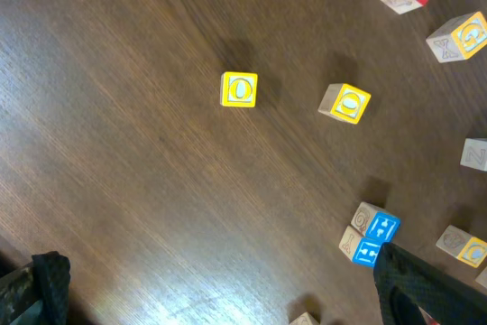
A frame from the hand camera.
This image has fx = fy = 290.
Hey, how wide's the yellow block near (237, 81), in millimeters? A rough figure will do. 32
Quick one: depth of the yellow block near (237, 81), in millimeters? A rough figure will do. 266
